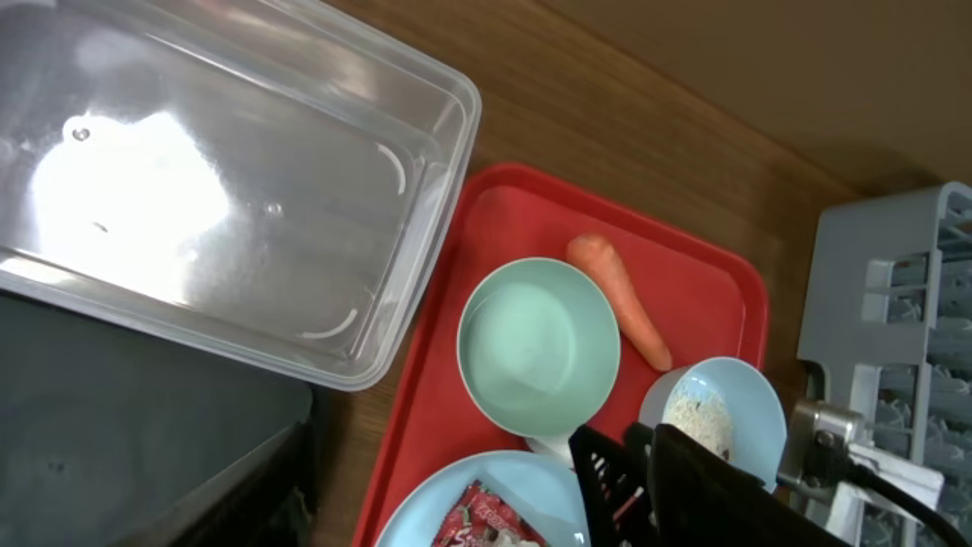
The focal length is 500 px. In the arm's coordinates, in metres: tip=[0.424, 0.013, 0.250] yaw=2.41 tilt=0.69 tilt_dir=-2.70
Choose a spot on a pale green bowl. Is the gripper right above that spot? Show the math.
Pale green bowl: at (538, 341)
Going straight down, the gripper lands at: (370, 383)
Offset right in the picture ~ 0.123 m
Offset up in the picture ~ 0.032 m
Picture right, in the arm's axes = (cos(yaw), sin(yaw)) = (cos(2.41), sin(2.41)) = (-0.744, 0.668)
Picture up, in the arm's axes = (-sin(yaw), cos(yaw)) = (-0.668, -0.744)
Move = offset right * picture right + offset up * picture up = 0.123 * (-0.744, 0.668) + 0.032 * (-0.668, -0.744) = (-0.113, 0.058) m
Target = tip + move = (0.424, 0.013) + (-0.113, 0.058) = (0.311, 0.071) m
Distance to move = sqrt((-0.113)**2 + 0.058**2) = 0.127 m
Lined up (within 0.02 m)? 0.127 >= 0.02, so no
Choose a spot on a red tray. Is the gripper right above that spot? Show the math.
Red tray: at (524, 211)
Going straight down, the gripper lands at: (370, 383)
Offset right in the picture ~ 0.113 m
Offset up in the picture ~ 0.133 m
Picture right, in the arm's axes = (cos(yaw), sin(yaw)) = (cos(2.41), sin(2.41)) = (-0.744, 0.668)
Picture up, in the arm's axes = (-sin(yaw), cos(yaw)) = (-0.668, -0.744)
Move = offset right * picture right + offset up * picture up = 0.113 * (-0.744, 0.668) + 0.133 * (-0.668, -0.744) = (-0.173, -0.023) m
Target = tip + move = (0.424, 0.013) + (-0.173, -0.023) = (0.251, -0.010) m
Distance to move = sqrt((-0.173)**2 + (-0.023)**2) = 0.175 m
Lined up (within 0.02 m)? 0.175 >= 0.02, so no
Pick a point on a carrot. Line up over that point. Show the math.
Carrot: at (593, 256)
Going straight down, the gripper lands at: (370, 383)
Offset right in the picture ~ 0.155 m
Offset up in the picture ~ 0.094 m
Picture right, in the arm's axes = (cos(yaw), sin(yaw)) = (cos(2.41), sin(2.41)) = (-0.744, 0.668)
Picture up, in the arm's axes = (-sin(yaw), cos(yaw)) = (-0.668, -0.744)
Move = offset right * picture right + offset up * picture up = 0.155 * (-0.744, 0.668) + 0.094 * (-0.668, -0.744) = (-0.178, 0.034) m
Target = tip + move = (0.424, 0.013) + (-0.178, 0.034) = (0.246, 0.047) m
Distance to move = sqrt((-0.178)**2 + 0.034**2) = 0.181 m
Lined up already (within 0.02 m)? 0.181 >= 0.02, so no
